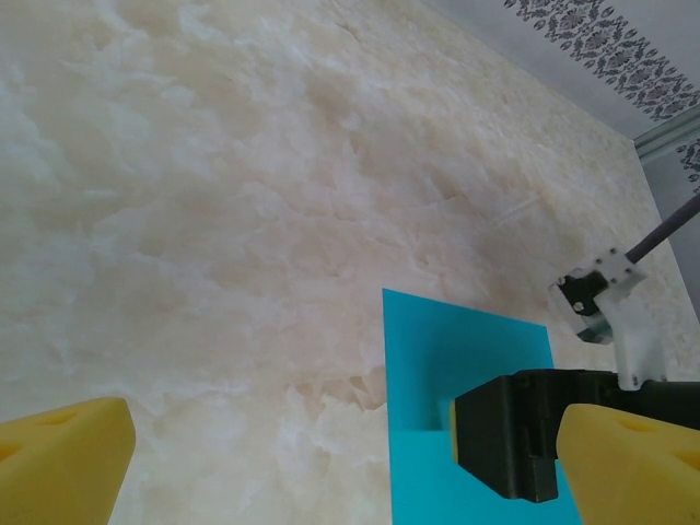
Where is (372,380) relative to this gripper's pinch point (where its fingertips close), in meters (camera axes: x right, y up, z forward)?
(0.018, -0.036, 0.174)

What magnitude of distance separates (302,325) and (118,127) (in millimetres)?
150

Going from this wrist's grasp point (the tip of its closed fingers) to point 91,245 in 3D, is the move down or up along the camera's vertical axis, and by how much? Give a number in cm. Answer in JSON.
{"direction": "up", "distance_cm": 4.4}

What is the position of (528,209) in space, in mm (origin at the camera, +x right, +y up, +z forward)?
(195, 60, 450)

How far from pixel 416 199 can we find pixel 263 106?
0.458 feet

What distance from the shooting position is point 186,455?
0.197 meters

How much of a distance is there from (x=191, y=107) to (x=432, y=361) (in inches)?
9.05

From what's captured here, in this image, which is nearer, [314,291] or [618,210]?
[314,291]

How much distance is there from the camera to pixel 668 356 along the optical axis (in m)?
0.518

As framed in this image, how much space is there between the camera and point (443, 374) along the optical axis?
303 millimetres

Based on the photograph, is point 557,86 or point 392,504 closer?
point 392,504

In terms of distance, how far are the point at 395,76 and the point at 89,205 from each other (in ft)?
0.973

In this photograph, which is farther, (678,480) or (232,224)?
(232,224)

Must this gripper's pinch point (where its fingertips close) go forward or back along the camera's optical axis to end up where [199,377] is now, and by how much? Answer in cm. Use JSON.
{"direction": "forward", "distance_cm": 11.9}

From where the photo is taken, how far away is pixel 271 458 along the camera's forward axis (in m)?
0.218

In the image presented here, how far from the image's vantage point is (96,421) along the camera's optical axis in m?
0.082

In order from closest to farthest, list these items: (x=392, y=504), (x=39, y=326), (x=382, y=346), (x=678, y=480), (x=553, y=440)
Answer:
(x=678, y=480), (x=39, y=326), (x=553, y=440), (x=392, y=504), (x=382, y=346)

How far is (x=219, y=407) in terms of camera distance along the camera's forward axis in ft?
0.697

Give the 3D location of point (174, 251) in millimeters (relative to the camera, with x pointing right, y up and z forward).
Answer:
(-89, 8, 228)

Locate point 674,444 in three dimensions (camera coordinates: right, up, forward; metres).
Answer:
(0.056, -0.030, 0.072)

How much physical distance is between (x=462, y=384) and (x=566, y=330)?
0.539 ft

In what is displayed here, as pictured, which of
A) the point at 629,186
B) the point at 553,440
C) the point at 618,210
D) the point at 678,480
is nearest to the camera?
the point at 678,480

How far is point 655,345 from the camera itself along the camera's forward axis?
9.19 inches

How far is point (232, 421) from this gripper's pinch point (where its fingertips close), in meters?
0.139

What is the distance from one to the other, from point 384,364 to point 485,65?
1.358ft

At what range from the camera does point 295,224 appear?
0.277 m

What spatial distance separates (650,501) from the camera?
6.8 cm
